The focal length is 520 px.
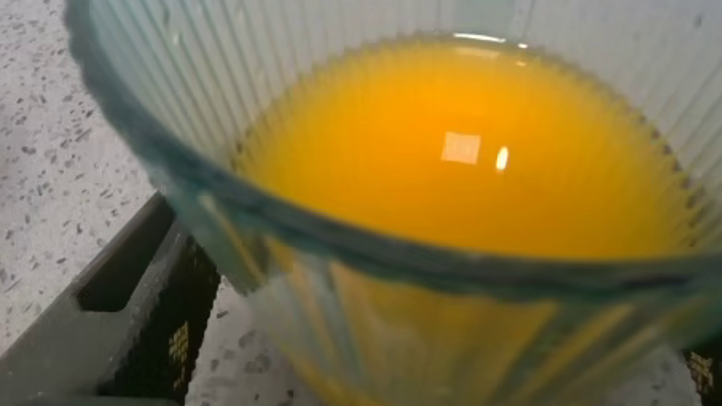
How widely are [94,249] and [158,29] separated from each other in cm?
9.4

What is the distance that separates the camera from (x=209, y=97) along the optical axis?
0.100 meters

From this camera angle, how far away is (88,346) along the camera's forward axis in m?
0.070

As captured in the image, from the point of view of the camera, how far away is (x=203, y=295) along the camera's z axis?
93 mm

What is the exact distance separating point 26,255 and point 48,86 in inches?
3.00

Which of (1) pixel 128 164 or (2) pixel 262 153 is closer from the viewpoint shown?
(2) pixel 262 153

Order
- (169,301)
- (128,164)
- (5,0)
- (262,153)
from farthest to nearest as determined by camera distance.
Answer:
(5,0)
(128,164)
(262,153)
(169,301)

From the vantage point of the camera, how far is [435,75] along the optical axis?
5.34 inches

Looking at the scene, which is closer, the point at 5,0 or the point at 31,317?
the point at 31,317

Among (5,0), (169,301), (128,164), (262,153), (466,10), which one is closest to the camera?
(169,301)

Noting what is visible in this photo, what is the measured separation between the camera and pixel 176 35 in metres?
0.091

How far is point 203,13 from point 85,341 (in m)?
0.060

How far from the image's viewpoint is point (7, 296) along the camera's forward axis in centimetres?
15.0

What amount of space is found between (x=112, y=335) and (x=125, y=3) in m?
0.049

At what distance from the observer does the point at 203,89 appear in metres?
0.098

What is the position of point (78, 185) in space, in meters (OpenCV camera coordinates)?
(-0.091, -0.006, 0.172)

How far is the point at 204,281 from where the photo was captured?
9.4cm

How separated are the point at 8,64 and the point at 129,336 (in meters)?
0.188

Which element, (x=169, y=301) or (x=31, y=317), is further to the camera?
(x=31, y=317)

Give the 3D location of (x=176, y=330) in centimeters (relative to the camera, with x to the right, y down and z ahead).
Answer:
(-2.9, 2.0, 8.4)

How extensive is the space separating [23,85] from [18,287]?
9.1cm

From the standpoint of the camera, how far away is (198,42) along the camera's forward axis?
0.097m

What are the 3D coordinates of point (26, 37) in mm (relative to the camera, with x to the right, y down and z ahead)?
(-139, -69, 219)
